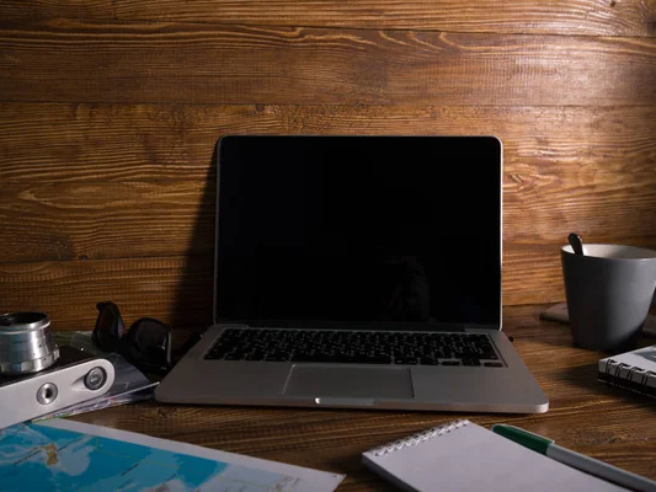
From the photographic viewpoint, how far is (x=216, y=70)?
3.34 feet

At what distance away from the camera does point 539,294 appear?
1.16 metres

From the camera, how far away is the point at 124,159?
1.01 meters

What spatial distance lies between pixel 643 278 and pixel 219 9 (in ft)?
2.44

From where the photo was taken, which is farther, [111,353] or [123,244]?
[123,244]

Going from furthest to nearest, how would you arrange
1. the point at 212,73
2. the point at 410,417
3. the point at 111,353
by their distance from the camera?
1. the point at 212,73
2. the point at 111,353
3. the point at 410,417

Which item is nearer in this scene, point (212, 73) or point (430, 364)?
point (430, 364)

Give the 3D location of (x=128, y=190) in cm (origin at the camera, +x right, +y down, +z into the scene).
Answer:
(-32, -9, 102)

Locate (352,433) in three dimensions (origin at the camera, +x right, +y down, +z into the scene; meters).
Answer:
(0.03, 0.19, 0.66)

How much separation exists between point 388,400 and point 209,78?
23.4 inches

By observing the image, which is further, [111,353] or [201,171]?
[201,171]

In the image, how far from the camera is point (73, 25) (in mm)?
969

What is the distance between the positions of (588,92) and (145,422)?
0.90m

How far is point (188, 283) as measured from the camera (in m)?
1.06

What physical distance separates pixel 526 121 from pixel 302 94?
39 centimetres

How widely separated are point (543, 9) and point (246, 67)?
20.0 inches

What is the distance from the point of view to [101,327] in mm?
910

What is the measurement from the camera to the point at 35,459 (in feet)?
1.94

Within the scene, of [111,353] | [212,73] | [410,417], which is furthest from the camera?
[212,73]

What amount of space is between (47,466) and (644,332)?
0.84m

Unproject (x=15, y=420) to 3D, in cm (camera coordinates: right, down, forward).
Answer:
(-32, 18, 65)

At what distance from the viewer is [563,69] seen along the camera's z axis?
110cm

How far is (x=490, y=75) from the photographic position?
3.54ft
